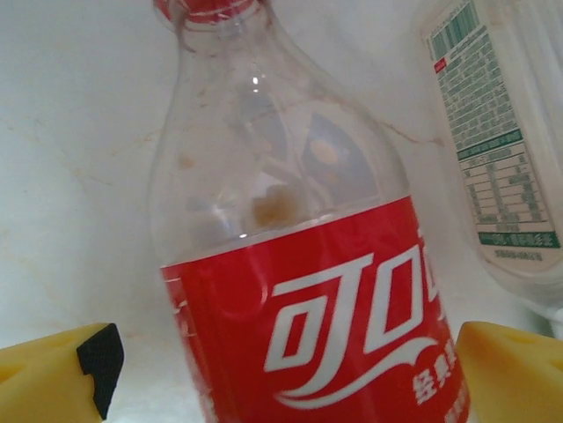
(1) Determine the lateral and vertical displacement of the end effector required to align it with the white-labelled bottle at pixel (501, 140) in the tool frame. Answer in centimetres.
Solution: Shift 6.0 centimetres right and 4.8 centimetres up.
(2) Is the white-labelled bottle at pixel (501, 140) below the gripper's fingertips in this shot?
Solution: No.
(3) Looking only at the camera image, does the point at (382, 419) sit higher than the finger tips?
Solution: No.
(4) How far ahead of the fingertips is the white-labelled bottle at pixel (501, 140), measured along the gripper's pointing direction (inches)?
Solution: It's 1.0 inches.
